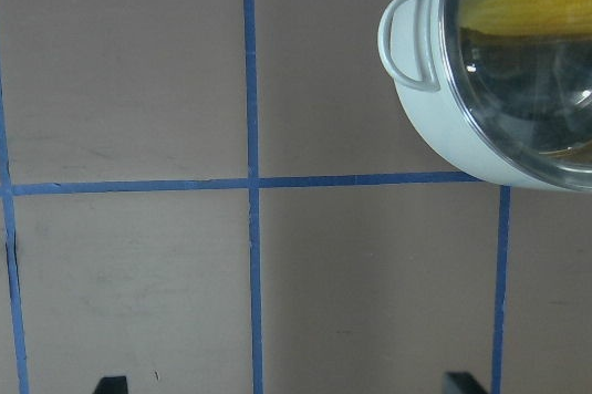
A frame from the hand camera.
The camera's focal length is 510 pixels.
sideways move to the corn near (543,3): 213 mm right
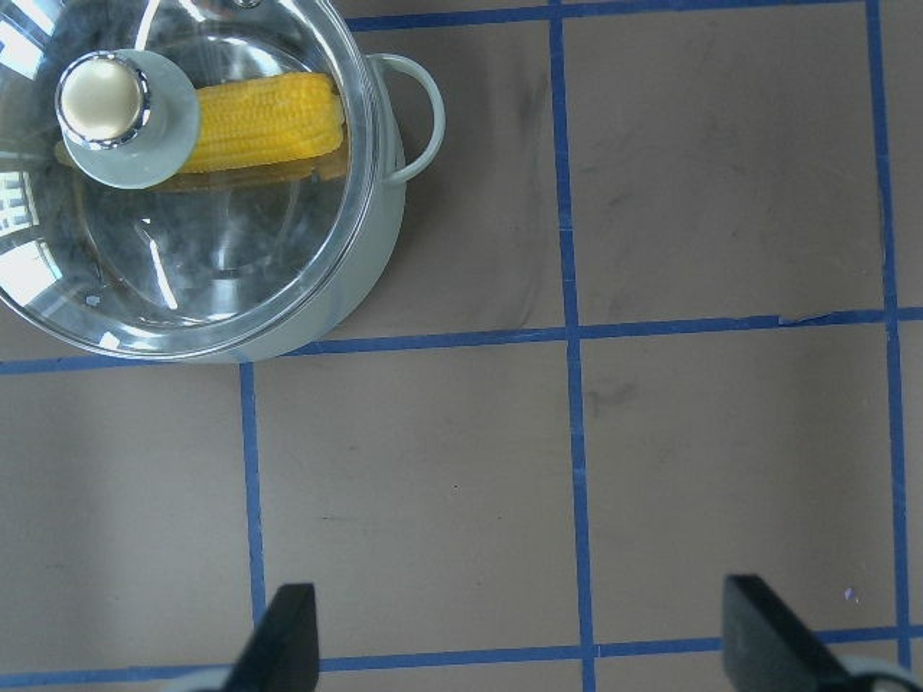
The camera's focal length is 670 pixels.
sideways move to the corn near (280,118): 122 mm left
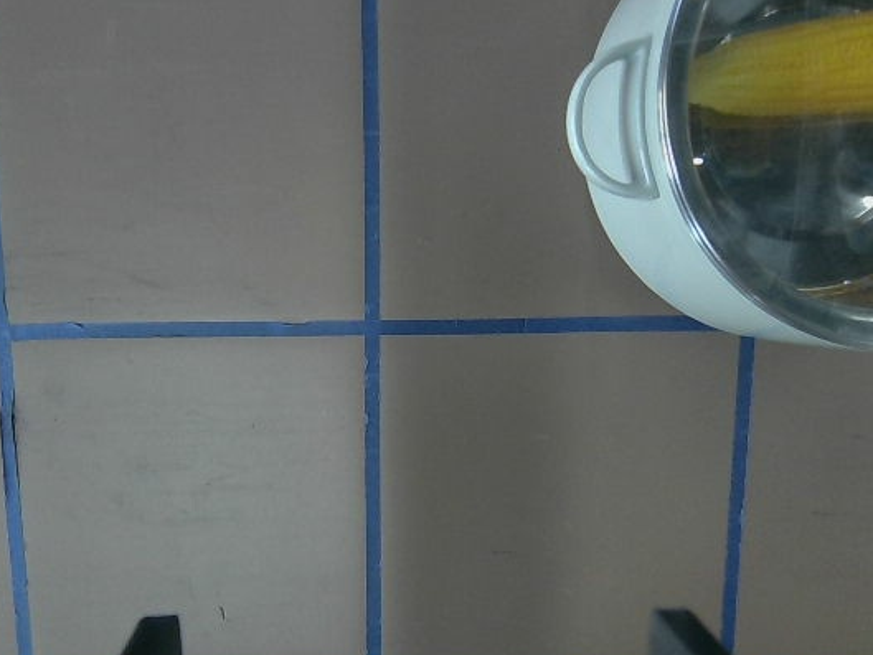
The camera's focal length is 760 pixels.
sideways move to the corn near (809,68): 217 mm right
